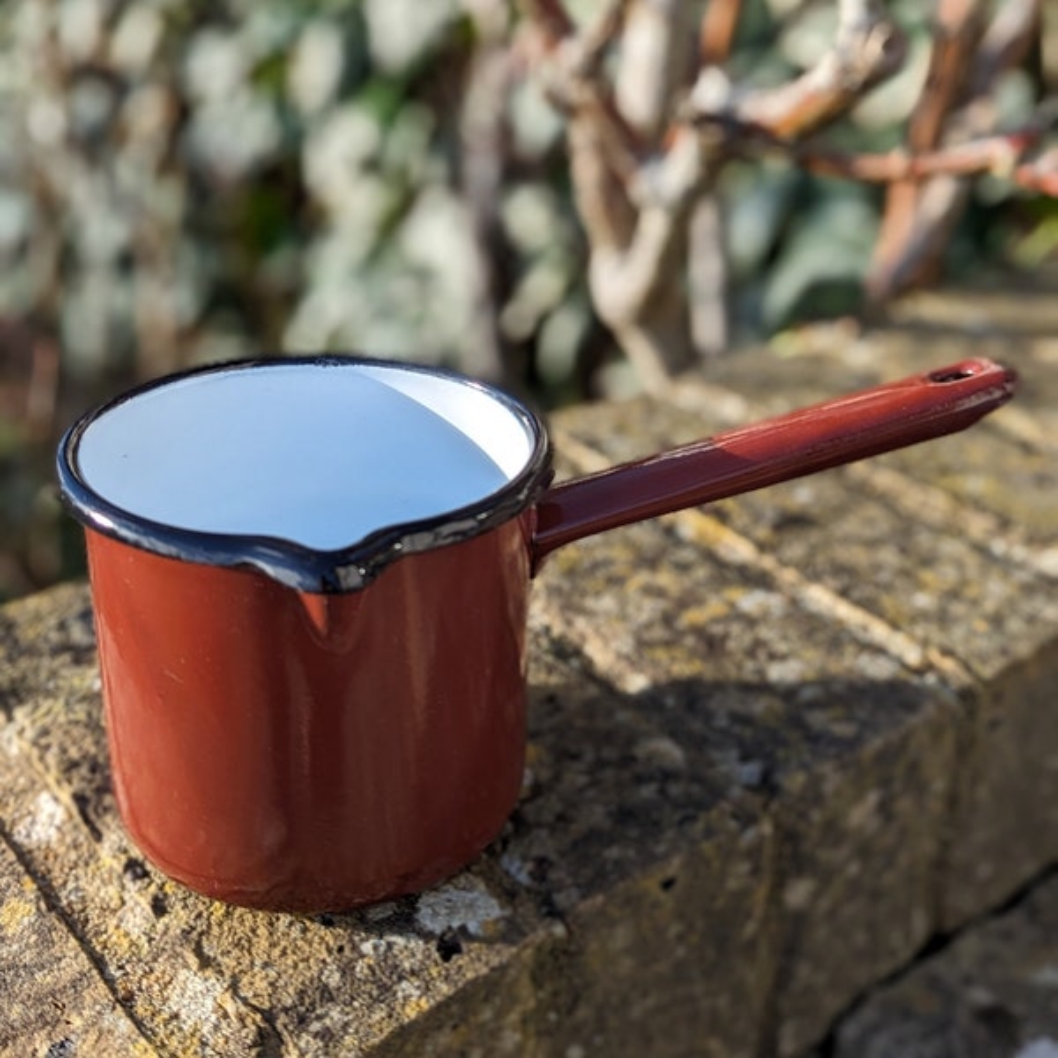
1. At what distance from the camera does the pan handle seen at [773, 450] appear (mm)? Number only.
575
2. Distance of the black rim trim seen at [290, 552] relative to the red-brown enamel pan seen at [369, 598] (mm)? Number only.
32
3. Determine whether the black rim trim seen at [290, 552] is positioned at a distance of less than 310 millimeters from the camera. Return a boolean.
false
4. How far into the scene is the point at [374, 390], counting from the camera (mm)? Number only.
608
